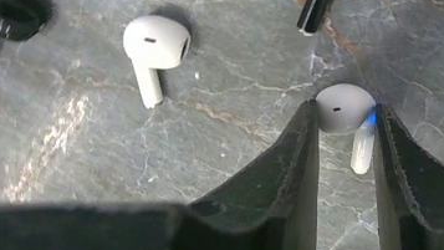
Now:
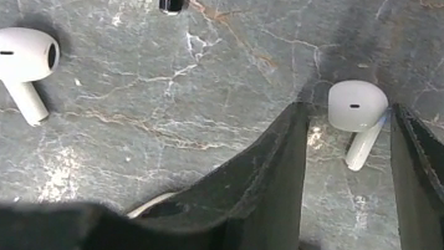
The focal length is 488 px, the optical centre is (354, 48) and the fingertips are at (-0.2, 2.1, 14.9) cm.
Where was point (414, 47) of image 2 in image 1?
out of view
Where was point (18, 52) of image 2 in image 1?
[159, 41]
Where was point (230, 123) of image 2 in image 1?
[329, 144]
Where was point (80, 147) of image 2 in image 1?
[181, 134]
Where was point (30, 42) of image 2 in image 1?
[170, 34]
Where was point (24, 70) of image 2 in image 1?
[157, 57]
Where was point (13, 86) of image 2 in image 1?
[140, 69]
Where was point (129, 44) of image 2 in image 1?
[255, 51]
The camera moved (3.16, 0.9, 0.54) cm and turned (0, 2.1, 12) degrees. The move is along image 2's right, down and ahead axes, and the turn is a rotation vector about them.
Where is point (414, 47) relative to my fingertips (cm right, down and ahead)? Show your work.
In image 1: out of view, so can't triangulate
Depth by eye: about 14.6 cm
Right of the camera = (x - centre x) * depth / focal length = (414 - 354) * 14.6 / 488 = 1.8 cm
Down from the camera = (y - centre y) * depth / focal length = (47 - 48) * 14.6 / 488 = 0.0 cm
From the fingertips = (right, down, depth) - fingertips = (1.8, 0.0, 14.6) - (-0.2, 2.1, 14.9) = (2.0, -2.1, -0.3) cm
Is that point where the fingertips would close? maybe
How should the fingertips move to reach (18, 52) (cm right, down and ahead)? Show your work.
In image 1: (159, 41)
Lens distortion: small
Corrected for the turn = (159, 41) rotated by (0, -2.1, -12) degrees = (141, 84)
Shift in x = 141 - 18 = 123 px
Pixels from centre = 141 - 354 = -213 px
Depth = (focal length * move right - pixels from centre * move ahead) / shift = (488 * 3.16 - (-213) * 0.54) / 123 = (1542.08 - (-115.02)) / 123 = 1657.1 / 123 = 13.5 cm
Right of the camera = (x - centre x) * depth / focal length = (18 - 354) * 13.5 / 488 = -9.3 cm
Down from the camera = (y - centre y) * depth / focal length = (52 - 48) * 13.5 / 488 = 0.1 cm
From the fingertips = (right, down, depth) - fingertips = (-9.3, 0.1, 13.5) - (-0.2, 2.1, 14.9) = (-9.1, -2.0, -1.4) cm
Is that point where the fingertips would close? no
